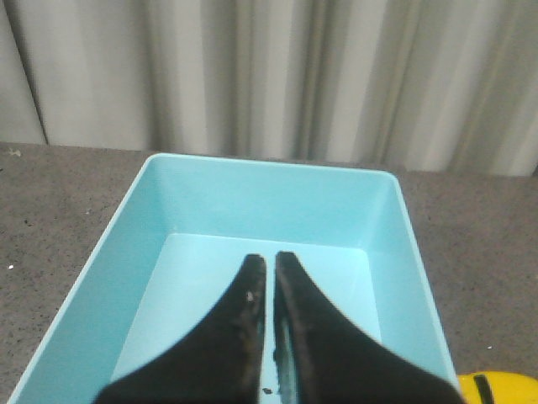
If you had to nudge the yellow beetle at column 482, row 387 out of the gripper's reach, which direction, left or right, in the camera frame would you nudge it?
Right.
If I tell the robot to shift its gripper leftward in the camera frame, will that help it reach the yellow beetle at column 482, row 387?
No.
